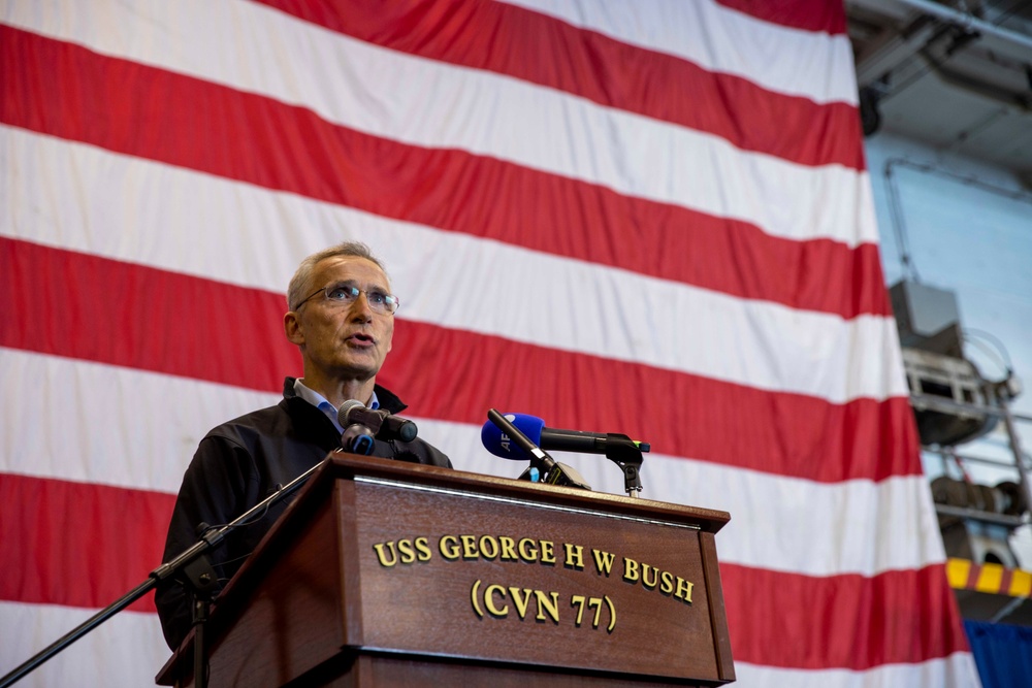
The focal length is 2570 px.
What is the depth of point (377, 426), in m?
3.622
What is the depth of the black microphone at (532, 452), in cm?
368.1
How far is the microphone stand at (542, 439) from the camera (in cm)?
375.2
